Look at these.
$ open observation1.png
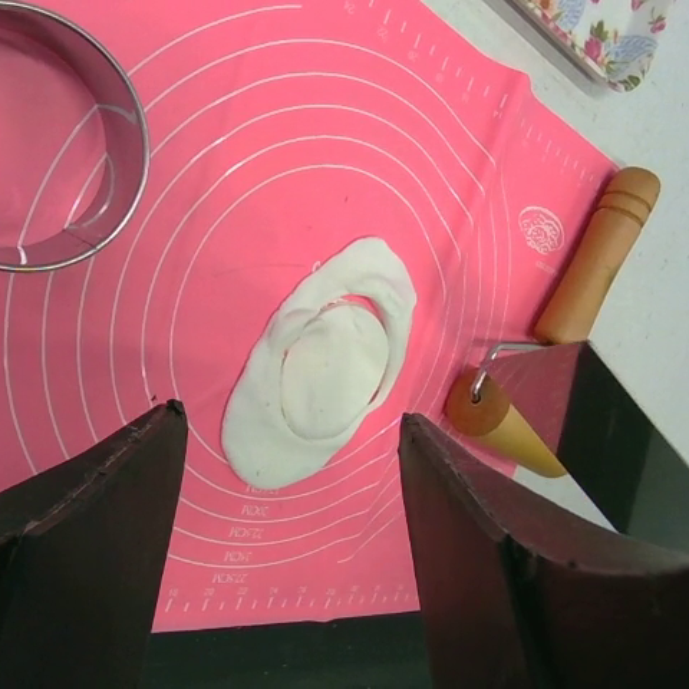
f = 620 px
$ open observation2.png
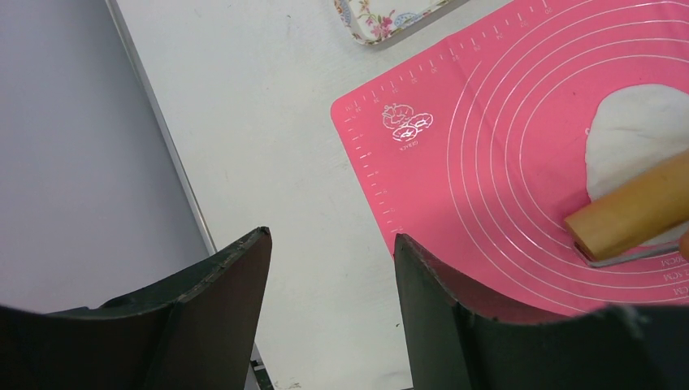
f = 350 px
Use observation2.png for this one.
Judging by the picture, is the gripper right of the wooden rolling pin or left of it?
left
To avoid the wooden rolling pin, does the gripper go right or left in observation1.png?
left
